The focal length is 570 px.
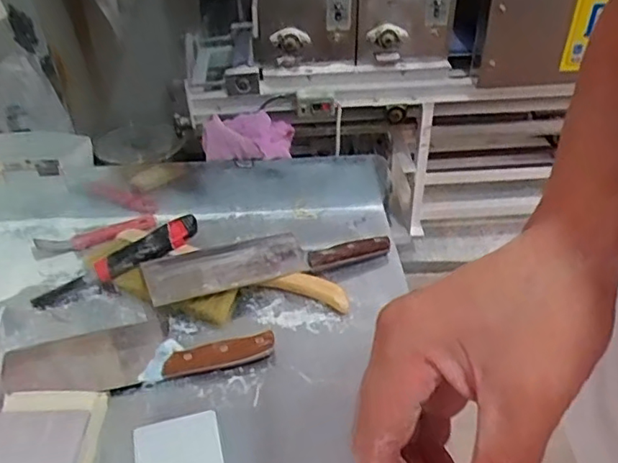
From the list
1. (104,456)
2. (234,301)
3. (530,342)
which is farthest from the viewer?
(234,301)

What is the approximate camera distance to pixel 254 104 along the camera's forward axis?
1.700 m

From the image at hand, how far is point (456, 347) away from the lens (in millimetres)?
223

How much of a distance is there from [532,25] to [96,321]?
4.917 ft

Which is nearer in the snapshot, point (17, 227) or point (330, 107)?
point (17, 227)

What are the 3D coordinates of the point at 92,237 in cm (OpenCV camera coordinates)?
(-31.0, 0.9, 81.9)

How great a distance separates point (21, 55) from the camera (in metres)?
1.644

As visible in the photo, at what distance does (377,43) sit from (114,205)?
1.006 metres

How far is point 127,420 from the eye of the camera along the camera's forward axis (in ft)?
1.920

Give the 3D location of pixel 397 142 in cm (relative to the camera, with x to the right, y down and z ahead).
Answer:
(32.1, -32.3, 208.1)

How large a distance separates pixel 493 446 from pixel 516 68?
1.703m

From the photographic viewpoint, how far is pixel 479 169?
2.217 meters

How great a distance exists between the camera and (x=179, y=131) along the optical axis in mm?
1699

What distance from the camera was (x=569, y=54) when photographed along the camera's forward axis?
160.9 centimetres

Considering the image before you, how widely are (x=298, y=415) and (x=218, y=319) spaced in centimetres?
16.8

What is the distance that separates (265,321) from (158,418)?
0.176m

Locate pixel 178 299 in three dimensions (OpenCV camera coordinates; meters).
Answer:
(-0.159, 0.082, 0.693)

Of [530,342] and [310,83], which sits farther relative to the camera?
[310,83]

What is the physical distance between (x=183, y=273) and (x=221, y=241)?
0.100m

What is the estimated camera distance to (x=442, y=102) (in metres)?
1.744

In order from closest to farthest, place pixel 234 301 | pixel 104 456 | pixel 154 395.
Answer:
pixel 104 456 → pixel 154 395 → pixel 234 301

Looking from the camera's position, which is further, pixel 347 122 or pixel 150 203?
pixel 347 122

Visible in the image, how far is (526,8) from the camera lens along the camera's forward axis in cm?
161.1
